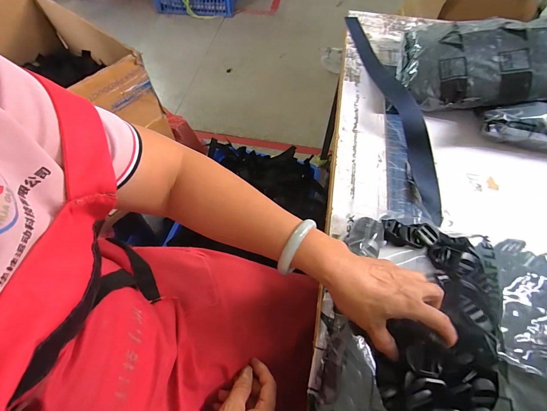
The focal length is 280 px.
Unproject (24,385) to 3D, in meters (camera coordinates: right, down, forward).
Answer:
(-0.171, 0.124, 0.195)

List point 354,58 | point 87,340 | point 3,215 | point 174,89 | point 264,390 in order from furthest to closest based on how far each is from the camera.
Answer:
point 174,89
point 354,58
point 264,390
point 87,340
point 3,215

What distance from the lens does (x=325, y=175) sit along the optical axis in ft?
3.357

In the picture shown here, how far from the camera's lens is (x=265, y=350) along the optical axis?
0.398 metres

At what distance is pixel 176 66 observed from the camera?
1815 mm

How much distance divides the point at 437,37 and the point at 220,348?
0.680m

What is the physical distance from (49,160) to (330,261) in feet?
0.822

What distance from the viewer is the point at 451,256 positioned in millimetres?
392

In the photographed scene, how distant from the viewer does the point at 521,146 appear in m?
0.498

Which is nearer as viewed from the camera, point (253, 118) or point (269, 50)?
point (253, 118)

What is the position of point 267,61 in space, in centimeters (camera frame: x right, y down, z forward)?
(-4.0, -91.9, 181.7)

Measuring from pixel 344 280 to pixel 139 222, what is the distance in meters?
0.800

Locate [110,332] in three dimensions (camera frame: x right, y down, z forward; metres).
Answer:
(-0.149, 0.116, 0.260)

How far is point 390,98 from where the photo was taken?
556mm

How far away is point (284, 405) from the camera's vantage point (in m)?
0.390

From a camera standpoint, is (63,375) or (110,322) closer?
(63,375)

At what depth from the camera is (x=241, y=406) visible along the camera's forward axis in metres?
0.324

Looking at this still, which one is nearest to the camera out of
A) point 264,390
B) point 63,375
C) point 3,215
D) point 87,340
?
point 3,215

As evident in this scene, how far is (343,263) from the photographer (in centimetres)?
29.8

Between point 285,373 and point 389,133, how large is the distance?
0.442 meters

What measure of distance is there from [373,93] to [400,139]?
130mm

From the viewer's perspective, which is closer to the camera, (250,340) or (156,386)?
(156,386)

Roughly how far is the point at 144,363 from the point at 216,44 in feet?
6.865
